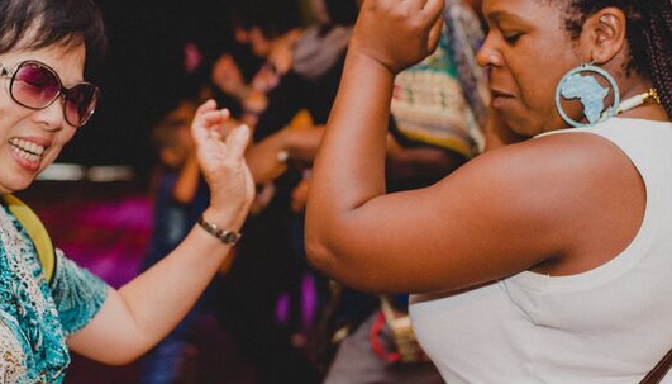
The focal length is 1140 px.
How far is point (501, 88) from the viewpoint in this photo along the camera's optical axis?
1.57 m

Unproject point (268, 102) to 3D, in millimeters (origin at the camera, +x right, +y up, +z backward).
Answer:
(-204, 272, -3447)

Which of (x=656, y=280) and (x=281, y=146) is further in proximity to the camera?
(x=281, y=146)

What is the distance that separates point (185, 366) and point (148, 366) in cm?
145

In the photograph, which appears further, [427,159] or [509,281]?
[427,159]

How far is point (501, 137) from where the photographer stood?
1.98m

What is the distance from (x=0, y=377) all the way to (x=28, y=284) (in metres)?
0.15

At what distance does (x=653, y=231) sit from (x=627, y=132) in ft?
0.42

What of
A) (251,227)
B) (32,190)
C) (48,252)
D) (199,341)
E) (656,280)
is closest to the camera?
(656,280)

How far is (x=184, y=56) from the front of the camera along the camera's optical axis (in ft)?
19.4

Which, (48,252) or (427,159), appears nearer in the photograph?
(48,252)

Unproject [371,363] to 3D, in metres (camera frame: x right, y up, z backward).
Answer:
(0.09, -0.44, -2.90)

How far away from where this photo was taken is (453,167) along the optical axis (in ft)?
9.44

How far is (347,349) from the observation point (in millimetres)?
2974

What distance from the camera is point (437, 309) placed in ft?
5.09

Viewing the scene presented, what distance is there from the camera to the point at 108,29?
185 centimetres

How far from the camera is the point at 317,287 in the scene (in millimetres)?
3662

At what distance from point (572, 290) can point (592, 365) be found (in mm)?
113

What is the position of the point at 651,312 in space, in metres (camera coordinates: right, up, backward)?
(0.39, -0.15, -1.43)

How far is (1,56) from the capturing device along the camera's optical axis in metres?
1.59

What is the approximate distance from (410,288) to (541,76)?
1.10 ft

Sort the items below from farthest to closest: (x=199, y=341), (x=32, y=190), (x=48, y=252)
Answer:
1. (x=32, y=190)
2. (x=199, y=341)
3. (x=48, y=252)

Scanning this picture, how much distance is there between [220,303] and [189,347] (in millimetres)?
1732
